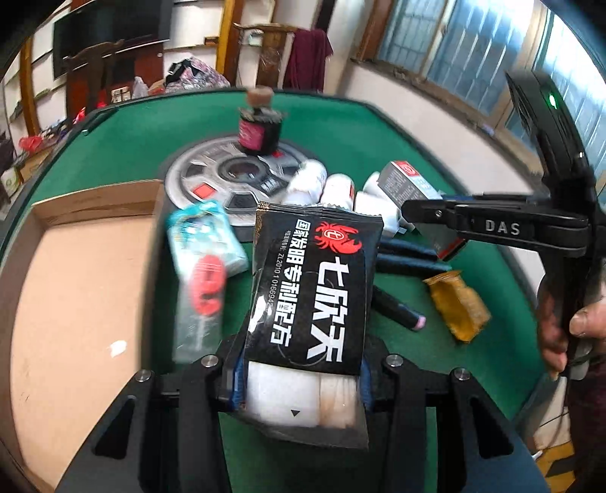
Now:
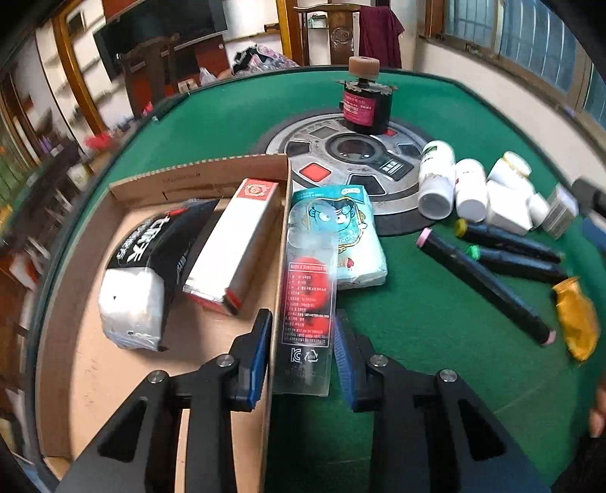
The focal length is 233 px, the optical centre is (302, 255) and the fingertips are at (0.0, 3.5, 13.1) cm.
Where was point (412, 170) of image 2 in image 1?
[285, 187]
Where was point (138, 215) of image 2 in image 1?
[54, 231]
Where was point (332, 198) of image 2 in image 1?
[197, 215]
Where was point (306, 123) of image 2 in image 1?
[207, 145]
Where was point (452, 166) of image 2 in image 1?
[319, 182]
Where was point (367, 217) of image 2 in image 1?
[225, 229]
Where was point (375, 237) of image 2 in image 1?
[234, 243]
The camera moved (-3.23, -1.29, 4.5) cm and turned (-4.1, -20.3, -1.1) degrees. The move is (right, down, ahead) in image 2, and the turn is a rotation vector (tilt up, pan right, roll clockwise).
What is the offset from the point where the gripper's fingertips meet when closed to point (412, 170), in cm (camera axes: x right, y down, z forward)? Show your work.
In image 1: (285, 187)
Lens distortion: too large to triangulate
Estimated depth ≈ 20.2 cm
Right of the camera ≈ 11.0 cm
Down from the camera ≈ -8.5 cm
Offset = (right, down, depth) − fingertips = (11.0, -8.5, 20.2) − (0.0, 3.5, 13.1) = (11.0, -12.0, 7.1) cm
Between the fingers? no
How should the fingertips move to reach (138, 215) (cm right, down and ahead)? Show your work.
In image 1: (54, 231)
Lens distortion: too large to triangulate
Estimated depth ≈ 19.3 cm
Right of the camera ≈ -16.8 cm
Down from the camera ≈ -4.1 cm
Offset = (right, down, depth) − fingertips = (-16.8, -4.1, 19.3) − (0.0, 3.5, 13.1) = (-16.8, -7.6, 6.2) cm
Between the fingers? no
